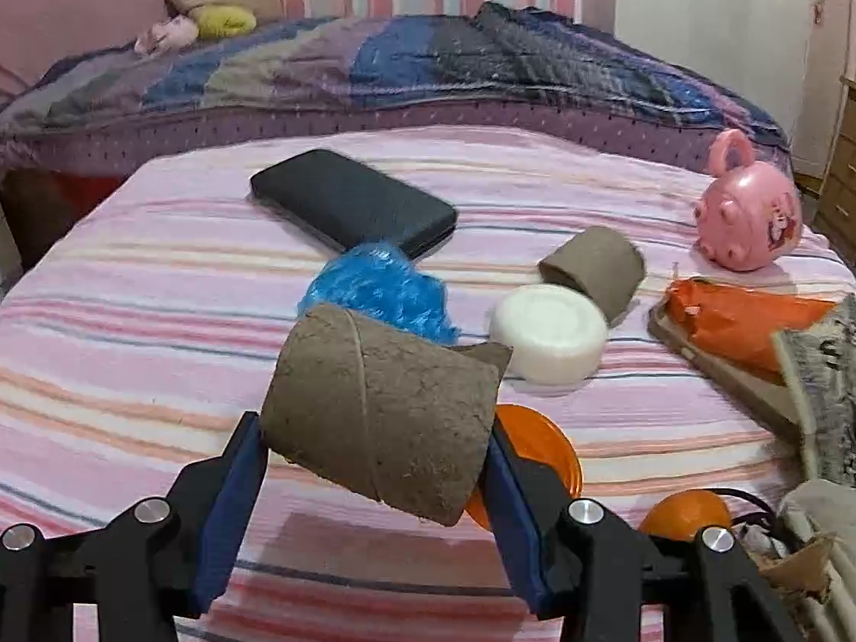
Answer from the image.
If a caption for this image read 'the blue plastic wad is on the right, the white round block at <550, 332> is on the left', would the caption contain an error? yes
After a left-right flip of the image, is the white round block at <550, 332> to the left or right of the brown cardboard tube? left
